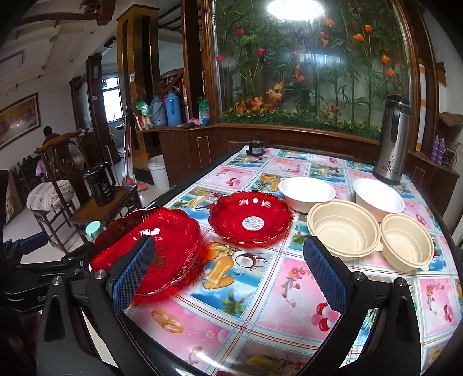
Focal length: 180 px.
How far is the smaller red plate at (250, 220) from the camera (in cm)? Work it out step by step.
True size ≈ 16.1 cm
Opposite edges: (208, 219), (292, 215)
Size in pixels = √((292 - 208)² + (219 - 215)²) = 84 px
Distance = focal length · true size / size in pixels = 180 · 16.1 / 84 = 34.5 cm
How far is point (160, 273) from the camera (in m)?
0.250
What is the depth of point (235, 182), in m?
0.510
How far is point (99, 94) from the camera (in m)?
2.506
